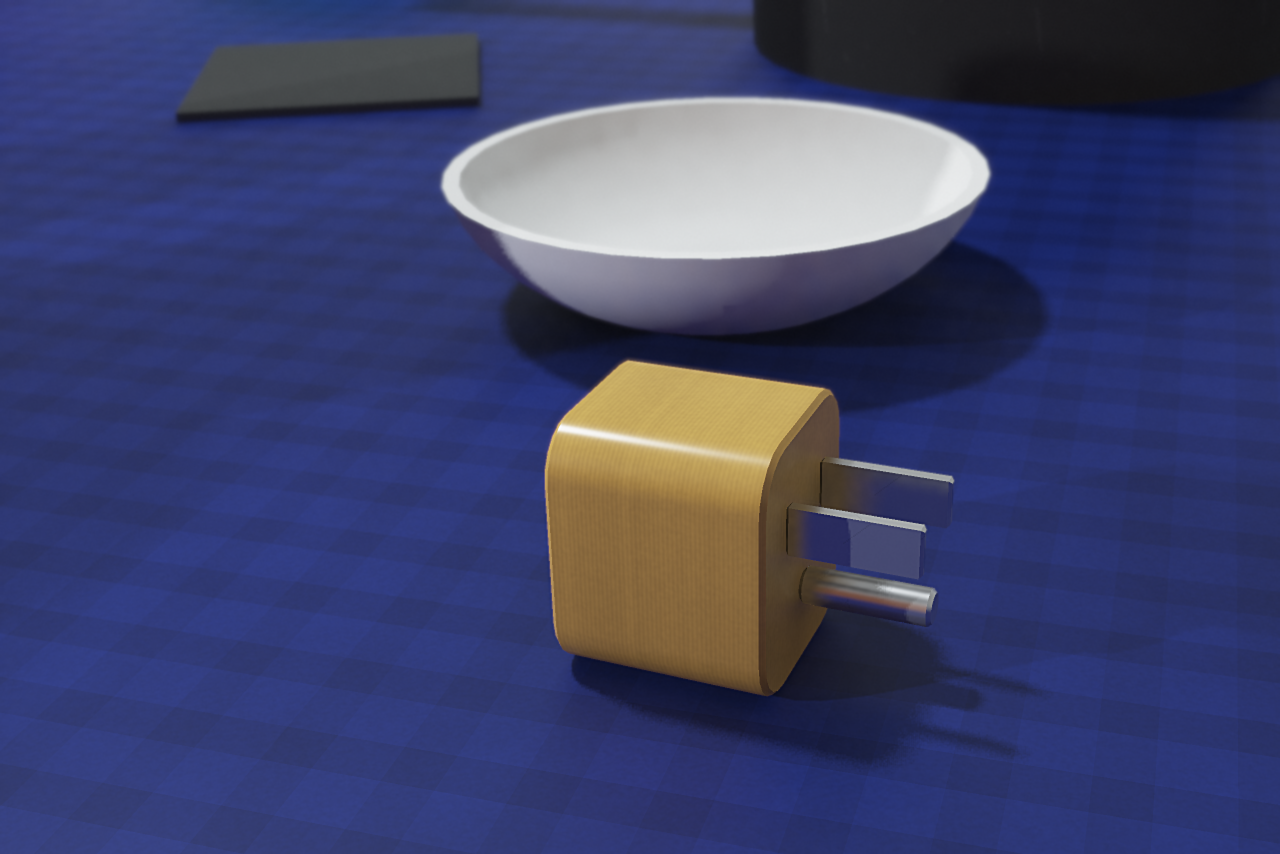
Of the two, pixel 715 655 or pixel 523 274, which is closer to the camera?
pixel 715 655

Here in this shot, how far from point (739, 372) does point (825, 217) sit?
67 millimetres

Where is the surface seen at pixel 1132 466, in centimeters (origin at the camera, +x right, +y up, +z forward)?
(7.5, -0.6, 25.3)

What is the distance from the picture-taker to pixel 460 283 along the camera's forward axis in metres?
0.334

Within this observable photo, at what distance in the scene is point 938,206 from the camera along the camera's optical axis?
0.320 metres

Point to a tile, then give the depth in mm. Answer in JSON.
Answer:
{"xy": [335, 78], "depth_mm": 483}

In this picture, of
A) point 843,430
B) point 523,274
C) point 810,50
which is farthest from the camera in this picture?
point 810,50

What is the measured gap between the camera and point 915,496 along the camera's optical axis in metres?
0.200

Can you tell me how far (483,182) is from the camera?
0.328m

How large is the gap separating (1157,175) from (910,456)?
0.160m

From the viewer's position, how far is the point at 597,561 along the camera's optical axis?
0.648 feet

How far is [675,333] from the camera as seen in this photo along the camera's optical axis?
299mm

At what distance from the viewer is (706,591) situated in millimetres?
193

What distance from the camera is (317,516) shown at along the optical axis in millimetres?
247

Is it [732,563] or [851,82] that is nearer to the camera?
[732,563]

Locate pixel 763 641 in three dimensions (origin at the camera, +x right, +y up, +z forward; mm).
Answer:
(14, -25, 193)

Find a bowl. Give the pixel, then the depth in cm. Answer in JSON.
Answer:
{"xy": [715, 205], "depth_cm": 35.3}

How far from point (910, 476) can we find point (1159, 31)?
280 mm

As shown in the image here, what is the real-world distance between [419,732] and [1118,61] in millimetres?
313
